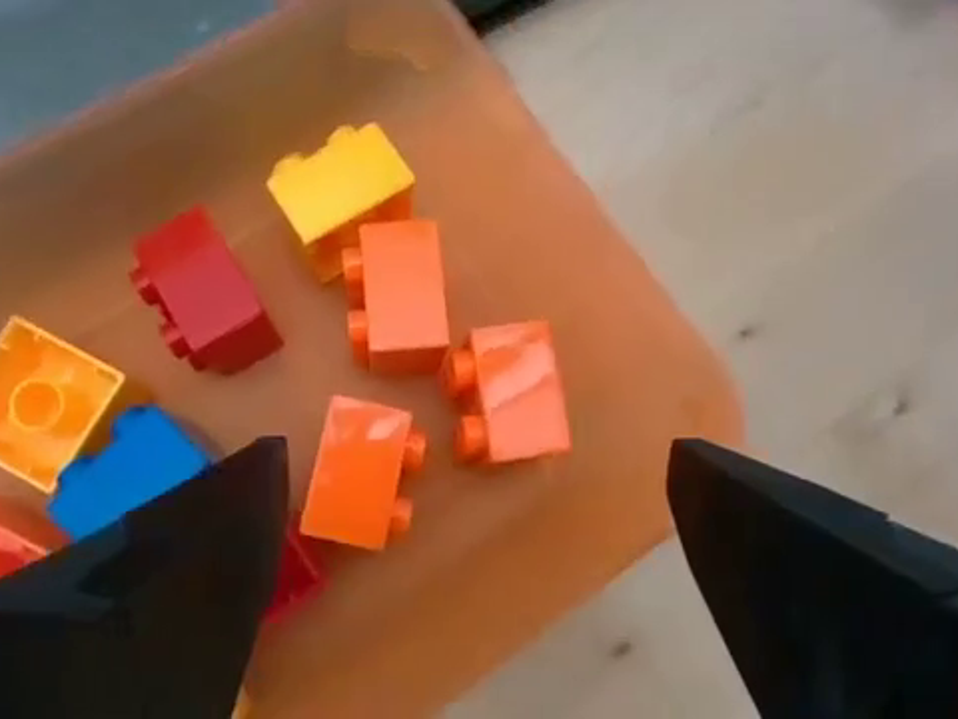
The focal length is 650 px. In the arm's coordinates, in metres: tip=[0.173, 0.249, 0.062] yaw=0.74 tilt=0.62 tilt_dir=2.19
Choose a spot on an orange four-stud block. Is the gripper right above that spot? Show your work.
Orange four-stud block: pixel (358, 510)
Where the gripper would land: (436, 502)
Gap right in the picture ≈ -0.020 m
Gap up in the picture ≈ -0.004 m
Picture right, in the arm's axes = (cos(yaw), sin(yaw)) = (cos(0.74), sin(0.74)) = (0.738, 0.674)
Picture up, in the arm's axes = (-sin(yaw), cos(yaw)) = (-0.674, 0.738)
Move = gap right · picture right + gap up · picture up = -0.020 · (0.738, 0.674) + (-0.004) · (-0.674, 0.738) = (-0.012, -0.016) m
Target = tip + move = (0.173, 0.249) + (-0.012, -0.016) = (0.161, 0.233) m
Length of the move = √((-0.012)² + (-0.016)²) = 0.02000 m
Lined up (within 0.02 m)? 0.02000 ≥ 0.02, so no
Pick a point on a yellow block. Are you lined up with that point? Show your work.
Yellow block: pixel (340, 188)
Where the gripper would land: (436, 502)
Gap right in the picture ≈ -0.026 m
Gap up in the picture ≈ 0.072 m
Picture right, in the arm's axes = (cos(yaw), sin(yaw)) = (cos(0.74), sin(0.74)) = (0.738, 0.674)
Picture up, in the arm's axes = (-sin(yaw), cos(yaw)) = (-0.674, 0.738)
Move = gap right · picture right + gap up · picture up = -0.026 · (0.738, 0.674) + 0.072 · (-0.674, 0.738) = (-0.068, 0.036) m
Target = tip + move = (0.173, 0.249) + (-0.068, 0.036) = (0.105, 0.285) m
Length of the move = √((-0.068)² + 0.036²) = 0.077 m
Lined up (within 0.02 m)? 0.077 ≥ 0.02, so no
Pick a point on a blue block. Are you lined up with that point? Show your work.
Blue block: pixel (114, 480)
Where the gripper would land: (436, 502)
Gap right in the picture ≈ -0.074 m
Gap up in the picture ≈ 0.002 m
Picture right, in the arm's axes = (cos(yaw), sin(yaw)) = (cos(0.74), sin(0.74)) = (0.738, 0.674)
Picture up, in the arm's axes = (-sin(yaw), cos(yaw)) = (-0.674, 0.738)
Move = gap right · picture right + gap up · picture up = -0.074 · (0.738, 0.674) + 0.002 · (-0.674, 0.738) = (-0.056, -0.048) m
Target = tip + move = (0.173, 0.249) + (-0.056, -0.048) = (0.117, 0.201) m
Length of the move = √((-0.056)² + (-0.048)²) = 0.074 m
Lined up (within 0.02 m)? 0.074 ≥ 0.02, so no
